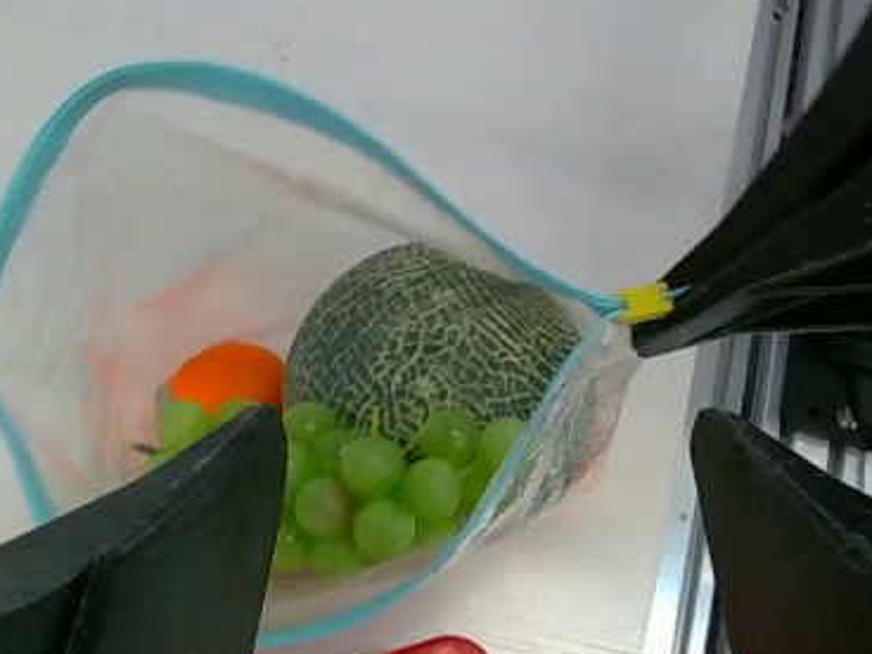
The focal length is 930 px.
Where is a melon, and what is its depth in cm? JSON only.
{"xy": [418, 332], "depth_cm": 31.8}
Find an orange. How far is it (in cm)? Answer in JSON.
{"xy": [233, 368], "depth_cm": 41.8}
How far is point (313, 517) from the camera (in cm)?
29.8
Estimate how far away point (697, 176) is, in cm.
59.1
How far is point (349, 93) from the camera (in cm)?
58.2
